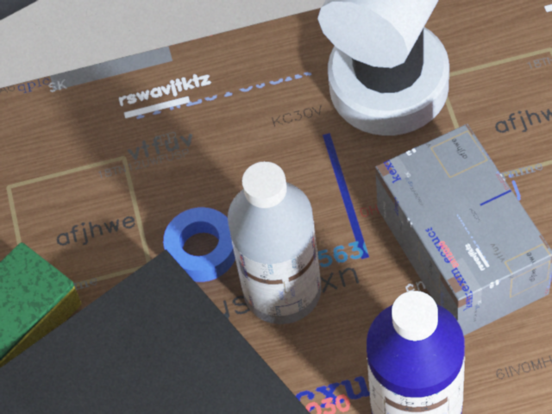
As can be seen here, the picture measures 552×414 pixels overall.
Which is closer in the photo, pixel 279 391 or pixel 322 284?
pixel 279 391

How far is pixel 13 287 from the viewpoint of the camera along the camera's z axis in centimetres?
129.0

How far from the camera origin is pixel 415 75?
135.0cm

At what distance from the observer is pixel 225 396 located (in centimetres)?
121.7

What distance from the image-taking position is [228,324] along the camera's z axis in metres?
1.246

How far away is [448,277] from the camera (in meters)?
1.231

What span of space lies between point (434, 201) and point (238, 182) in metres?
0.183

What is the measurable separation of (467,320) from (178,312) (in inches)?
8.58

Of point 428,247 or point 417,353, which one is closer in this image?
point 417,353

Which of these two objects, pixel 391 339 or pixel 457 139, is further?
pixel 457 139

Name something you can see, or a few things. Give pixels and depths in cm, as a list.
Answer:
- box (463, 229): 125.0 cm

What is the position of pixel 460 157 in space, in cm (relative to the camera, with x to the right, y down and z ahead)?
(14.2, -3.8, 128.1)

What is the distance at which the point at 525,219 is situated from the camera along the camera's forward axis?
1250 mm

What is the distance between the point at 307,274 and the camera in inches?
49.17

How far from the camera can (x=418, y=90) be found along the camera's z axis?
4.441 ft

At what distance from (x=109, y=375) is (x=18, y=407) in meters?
0.071

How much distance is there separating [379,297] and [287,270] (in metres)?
0.110

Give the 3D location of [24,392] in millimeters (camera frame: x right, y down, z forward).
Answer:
(-186, 137, 1232)
